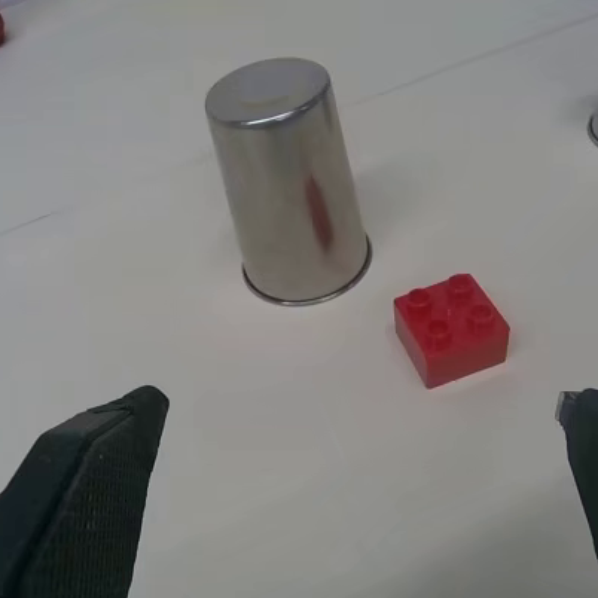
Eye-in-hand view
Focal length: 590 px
<question>From this photo, how wide is the block @ (449, 328)? (in cm)</question>
<answer>About 3.5cm</answer>
<question>What's the distance to the block @ (449, 328) from the camera position? (in cm)</question>
<answer>About 19.8cm</answer>
